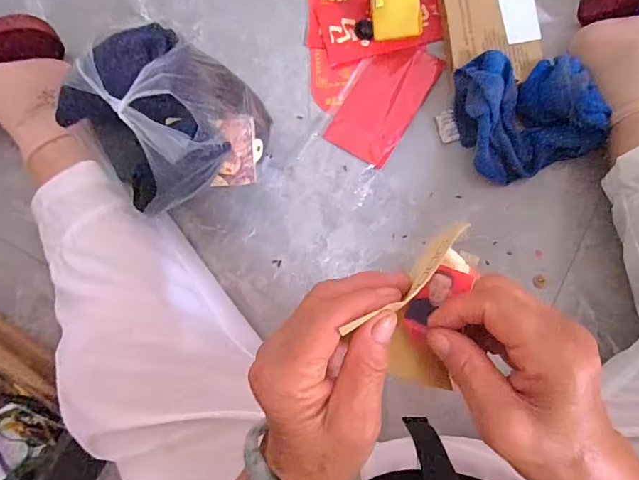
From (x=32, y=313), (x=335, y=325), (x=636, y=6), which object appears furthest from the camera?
(x=32, y=313)

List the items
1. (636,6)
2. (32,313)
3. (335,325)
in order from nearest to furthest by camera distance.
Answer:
(335,325), (636,6), (32,313)

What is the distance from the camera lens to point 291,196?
1.803 feet

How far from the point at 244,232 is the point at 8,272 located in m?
0.322

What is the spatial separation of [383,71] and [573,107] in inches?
9.31

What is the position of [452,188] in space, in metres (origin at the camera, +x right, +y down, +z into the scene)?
(0.171, -0.065, 0.517)

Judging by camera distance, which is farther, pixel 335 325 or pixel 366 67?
pixel 366 67

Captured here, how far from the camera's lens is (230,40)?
0.586 m

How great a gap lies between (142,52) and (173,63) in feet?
0.100

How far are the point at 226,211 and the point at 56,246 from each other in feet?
0.620

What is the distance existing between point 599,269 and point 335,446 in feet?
1.434

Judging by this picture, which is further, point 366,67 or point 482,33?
point 366,67

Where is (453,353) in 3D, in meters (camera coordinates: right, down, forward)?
(0.071, 0.059, 0.213)

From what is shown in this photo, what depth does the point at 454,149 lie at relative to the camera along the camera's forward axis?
52.0 cm

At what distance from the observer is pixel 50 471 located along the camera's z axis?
1.734 ft

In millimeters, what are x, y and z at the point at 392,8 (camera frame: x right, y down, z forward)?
(92, -286, 509)

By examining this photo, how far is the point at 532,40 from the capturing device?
48.5 cm

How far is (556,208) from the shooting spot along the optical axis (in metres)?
0.490

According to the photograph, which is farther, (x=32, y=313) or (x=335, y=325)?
(x=32, y=313)

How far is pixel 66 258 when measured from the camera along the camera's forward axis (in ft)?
1.568

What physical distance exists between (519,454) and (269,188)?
1.426ft

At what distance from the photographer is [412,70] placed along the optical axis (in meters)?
0.539

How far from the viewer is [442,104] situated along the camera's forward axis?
52.9cm
